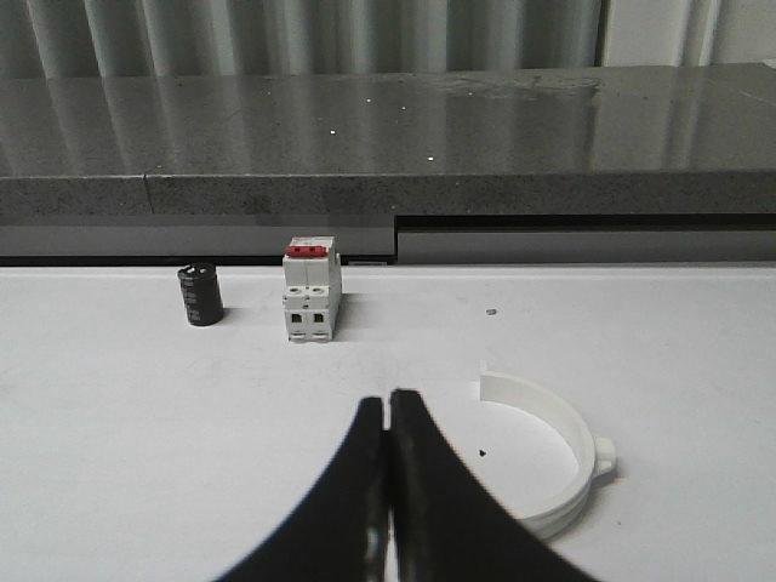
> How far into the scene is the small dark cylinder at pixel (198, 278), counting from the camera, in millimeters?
Approx. 483 millimeters
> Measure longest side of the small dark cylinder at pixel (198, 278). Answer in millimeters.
Approx. 52 millimeters
